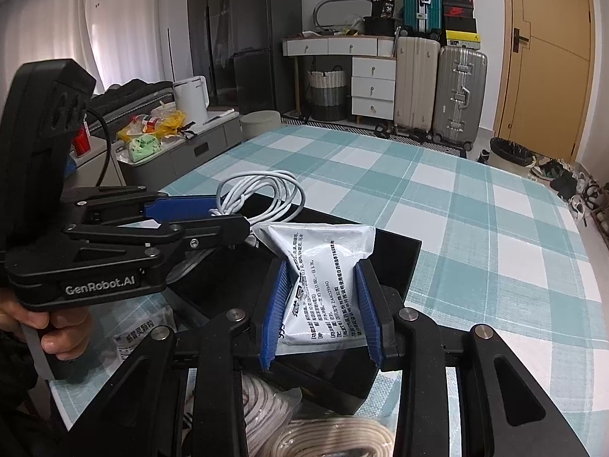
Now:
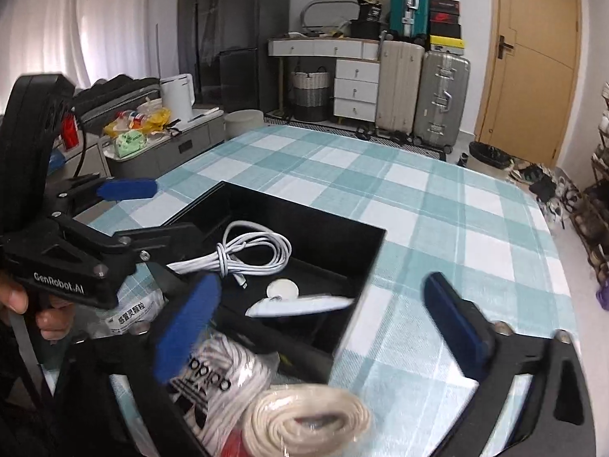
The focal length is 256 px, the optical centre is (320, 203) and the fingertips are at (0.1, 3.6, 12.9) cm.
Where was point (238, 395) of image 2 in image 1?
[255, 434]
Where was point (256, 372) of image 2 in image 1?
[275, 409]
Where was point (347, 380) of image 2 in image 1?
[375, 407]
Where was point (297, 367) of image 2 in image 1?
[321, 400]
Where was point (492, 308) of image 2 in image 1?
[526, 319]
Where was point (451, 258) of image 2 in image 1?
[484, 265]
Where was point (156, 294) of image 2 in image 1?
[166, 311]
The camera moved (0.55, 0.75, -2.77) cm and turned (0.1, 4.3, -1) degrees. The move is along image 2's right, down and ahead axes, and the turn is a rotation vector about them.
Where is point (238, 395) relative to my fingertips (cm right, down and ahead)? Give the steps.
Match in image 1: (255, 434)
Lens distortion: too large to triangulate
Estimated depth: about 12.2 cm
Right of the camera: about -5.2 cm
Down from the camera: about 12.1 cm
From the fingertips = (right, down, depth) - fingertips = (-5.2, 12.1, 12.2) - (0.1, 3.6, 12.9) = (-5.3, 8.5, -0.7) cm
Between the fingers? no
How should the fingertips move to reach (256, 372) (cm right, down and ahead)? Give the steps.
Match in image 1: (275, 409)
Lens distortion: too large to triangulate
Estimated depth: about 13.6 cm
Right of the camera: about -4.2 cm
Down from the camera: about 11.0 cm
From the fingertips = (right, down, depth) - fingertips = (-4.2, 11.0, 13.6) - (0.1, 3.6, 12.9) = (-4.3, 7.4, 0.7) cm
Between the fingers? no
